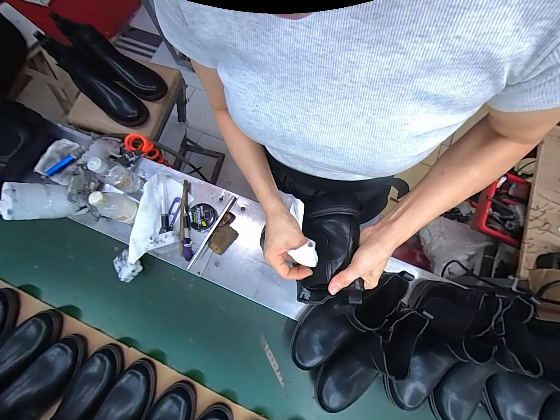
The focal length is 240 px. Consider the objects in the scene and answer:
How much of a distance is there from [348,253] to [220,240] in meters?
0.345

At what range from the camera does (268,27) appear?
0.196 metres

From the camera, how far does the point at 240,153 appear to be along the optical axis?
41.0 centimetres

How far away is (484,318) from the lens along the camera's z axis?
42.1 cm

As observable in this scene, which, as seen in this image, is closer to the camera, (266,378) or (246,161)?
(246,161)

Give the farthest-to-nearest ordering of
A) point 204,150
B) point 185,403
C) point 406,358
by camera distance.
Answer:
point 204,150 > point 185,403 > point 406,358

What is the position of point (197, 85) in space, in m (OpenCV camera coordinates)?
(-0.580, -0.880, 1.681)

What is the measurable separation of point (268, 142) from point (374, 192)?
0.242 meters

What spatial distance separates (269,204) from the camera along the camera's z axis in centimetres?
38.1

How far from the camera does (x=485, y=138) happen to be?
30.0 cm

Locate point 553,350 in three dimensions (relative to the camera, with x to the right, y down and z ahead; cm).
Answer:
(47.5, 24.3, 41.3)

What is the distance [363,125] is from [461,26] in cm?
8.7

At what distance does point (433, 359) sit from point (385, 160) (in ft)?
1.479

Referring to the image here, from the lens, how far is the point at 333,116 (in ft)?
0.740

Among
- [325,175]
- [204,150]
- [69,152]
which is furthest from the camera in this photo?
[204,150]

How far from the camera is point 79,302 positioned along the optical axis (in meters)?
0.633

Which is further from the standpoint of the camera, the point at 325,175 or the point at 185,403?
the point at 185,403

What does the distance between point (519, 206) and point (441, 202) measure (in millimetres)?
673

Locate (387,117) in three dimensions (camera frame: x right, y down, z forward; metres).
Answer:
(0.092, -0.080, 0.204)

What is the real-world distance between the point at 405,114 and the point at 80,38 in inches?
34.48

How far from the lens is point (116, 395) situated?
0.526m

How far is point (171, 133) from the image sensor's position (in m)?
1.123

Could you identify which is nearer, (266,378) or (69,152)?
(266,378)
